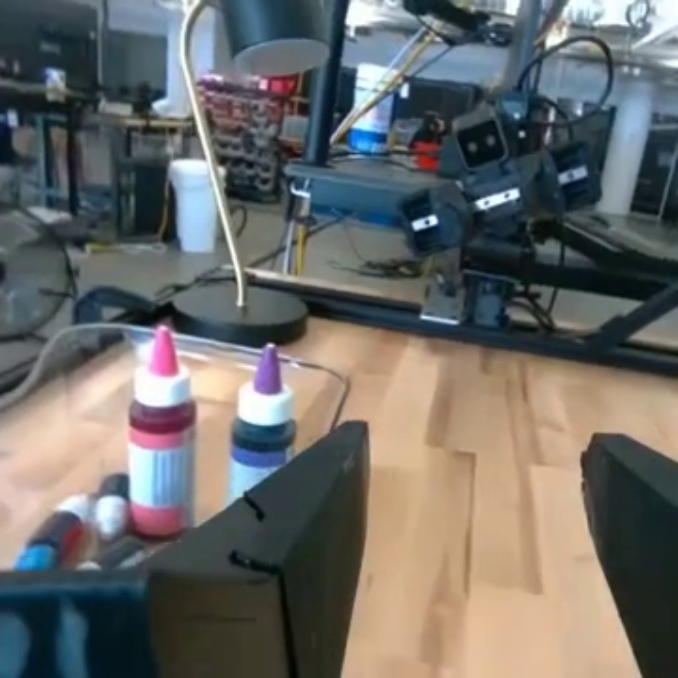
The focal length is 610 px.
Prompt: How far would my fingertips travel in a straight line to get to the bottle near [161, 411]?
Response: approximately 26.8 centimetres

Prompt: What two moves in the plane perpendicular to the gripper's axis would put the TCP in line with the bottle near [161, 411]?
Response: 15.5 centimetres left; 9.1 centimetres down

